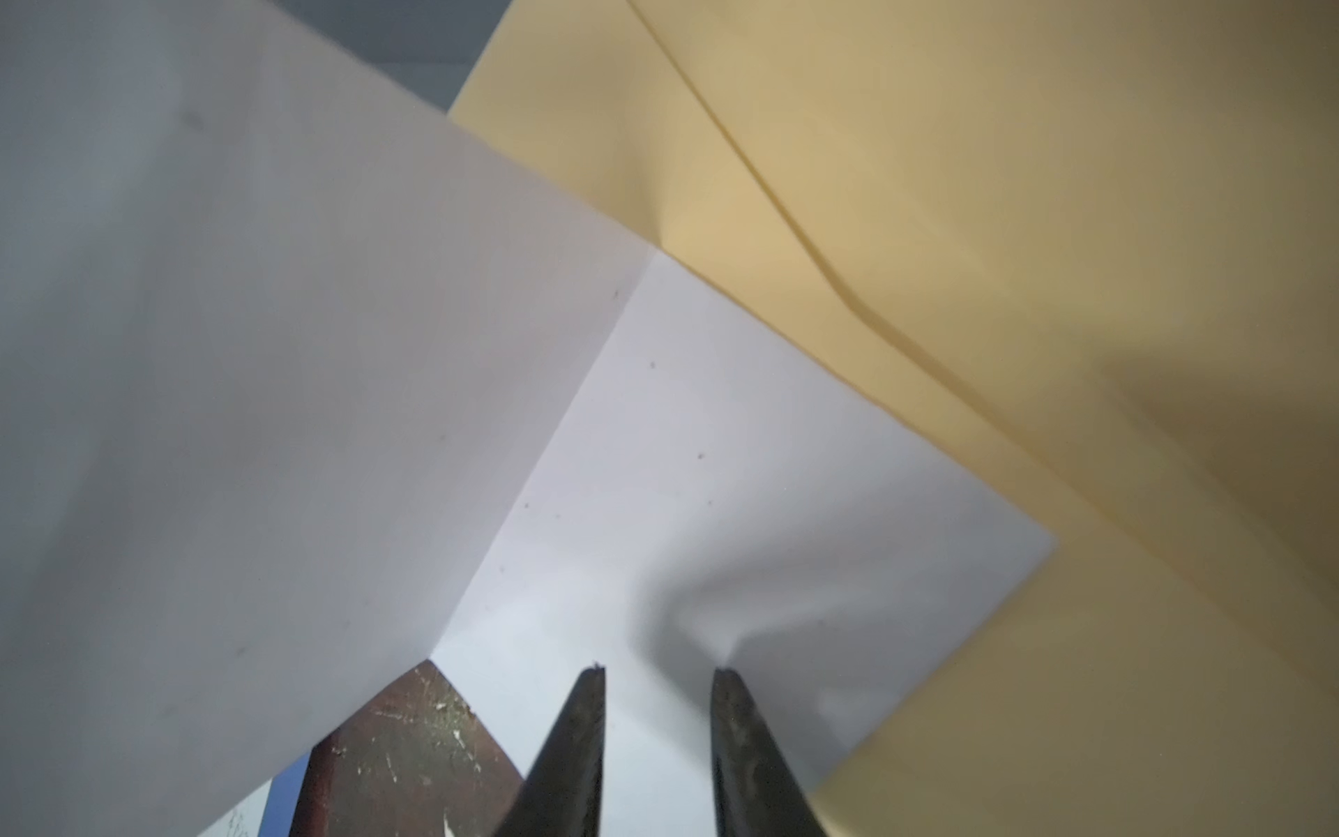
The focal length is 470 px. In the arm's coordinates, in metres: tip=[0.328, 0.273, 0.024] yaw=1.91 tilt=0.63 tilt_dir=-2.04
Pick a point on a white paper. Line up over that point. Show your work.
White paper: at (736, 521)
Going straight down, the gripper lands at: (683, 659)
Error right in the image ≈ 0.012 m
Error up in the image ≈ 0.032 m
Image right, in the arm's axes = (cos(yaw), sin(yaw)) = (cos(1.91), sin(1.91)) = (-0.333, 0.943)
Image up, in the arm's axes = (-sin(yaw), cos(yaw)) = (-0.943, -0.333)
Move = error right × image right + error up × image up = 0.012 × (-0.333, 0.943) + 0.032 × (-0.943, -0.333) = (-0.034, 0.001) m
Goal = tip + move = (0.328, 0.273) + (-0.034, 0.001) = (0.294, 0.274) m
Distance to move = √((-0.034)² + 0.001²) = 0.034 m
Lined up to begin with (within 0.02 m)? 0.034 ≥ 0.02, so no
